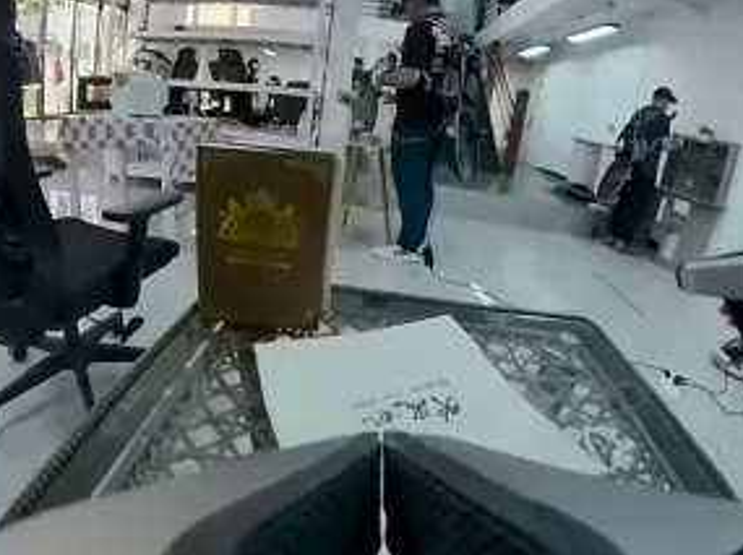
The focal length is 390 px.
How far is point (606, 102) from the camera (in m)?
4.99
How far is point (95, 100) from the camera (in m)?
2.28
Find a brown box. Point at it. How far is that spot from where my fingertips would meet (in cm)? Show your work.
Where the fingertips would meet: pixel (407, 422), depth ~ 11.0 cm
Brown box: pixel (267, 238), depth ~ 44.6 cm
Ahead = object depth - fingertip depth = 44.6 - 11.0 = 33.6 cm
Right of the fingertips ~ -13.9 cm
Down from the fingertips ~ -5.8 cm
Distance = sqrt(ahead**2 + right**2 + down**2) = sqrt(33.6**2 + (-13.9)**2 + (-5.8)**2) = 36.8 cm
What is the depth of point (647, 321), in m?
2.23
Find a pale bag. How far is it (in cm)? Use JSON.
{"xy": [410, 384], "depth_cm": 40.0}
